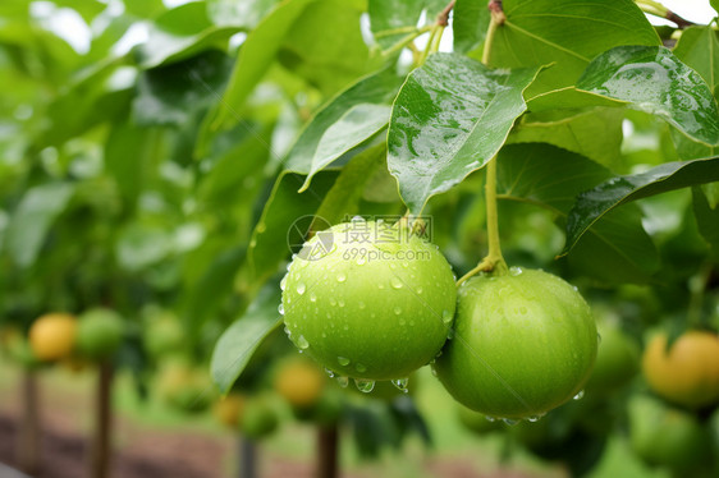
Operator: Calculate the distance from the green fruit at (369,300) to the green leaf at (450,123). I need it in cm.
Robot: 7.8 cm
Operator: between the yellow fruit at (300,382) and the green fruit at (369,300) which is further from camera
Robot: the yellow fruit
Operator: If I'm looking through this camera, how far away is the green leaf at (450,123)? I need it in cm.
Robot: 38.4 cm
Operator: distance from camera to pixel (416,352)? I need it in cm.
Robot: 39.9 cm
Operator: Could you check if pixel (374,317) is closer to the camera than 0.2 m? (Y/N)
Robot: N
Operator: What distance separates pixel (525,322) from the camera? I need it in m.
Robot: 0.405 m
